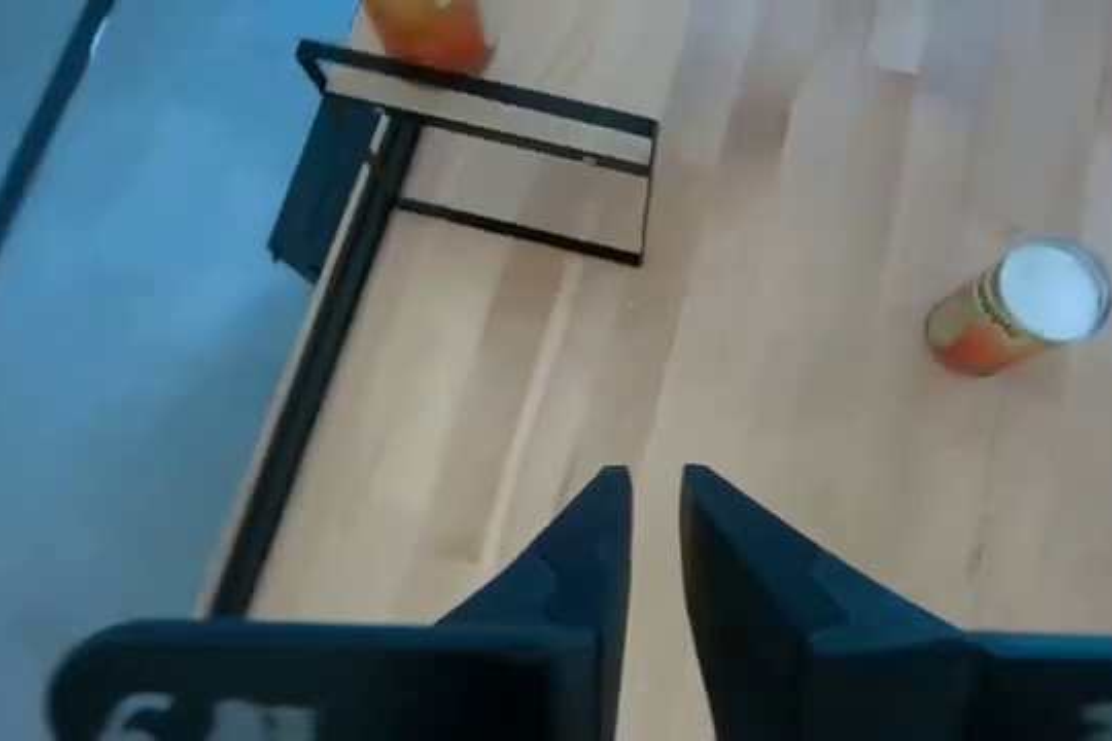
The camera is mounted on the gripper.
Input: I'd like to know the width of the can near <1032, 307>. I need it in cm. Digits only.
Output: 6.2
Input: From the camera, how far is the can near <1032, 307>? I need it in cm. Digits only.
Output: 39.7
